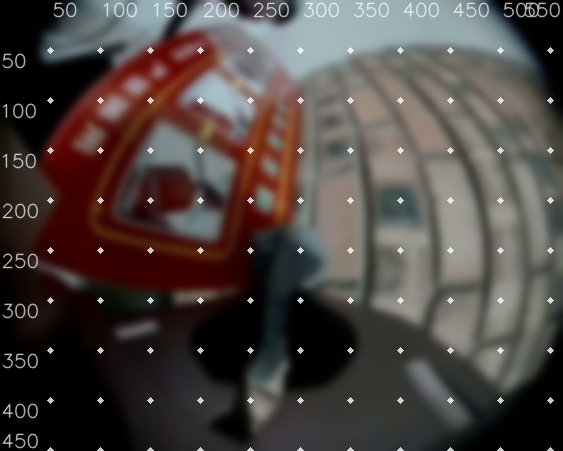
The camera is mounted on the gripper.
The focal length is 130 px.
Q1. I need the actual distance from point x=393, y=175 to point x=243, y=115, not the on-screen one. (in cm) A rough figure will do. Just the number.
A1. 16

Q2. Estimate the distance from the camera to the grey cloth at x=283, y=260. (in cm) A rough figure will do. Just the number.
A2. 10

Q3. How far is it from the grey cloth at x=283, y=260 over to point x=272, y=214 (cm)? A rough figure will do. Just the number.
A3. 4

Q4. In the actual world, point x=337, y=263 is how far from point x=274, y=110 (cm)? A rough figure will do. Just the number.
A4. 19

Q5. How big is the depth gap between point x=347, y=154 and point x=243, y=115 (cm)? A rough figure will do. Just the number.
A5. 4

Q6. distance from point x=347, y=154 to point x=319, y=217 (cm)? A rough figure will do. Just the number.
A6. 9

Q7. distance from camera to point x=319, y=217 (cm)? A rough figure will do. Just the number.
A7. 14

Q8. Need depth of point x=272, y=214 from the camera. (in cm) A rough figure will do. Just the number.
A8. 12

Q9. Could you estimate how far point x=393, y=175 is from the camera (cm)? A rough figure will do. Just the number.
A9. 11

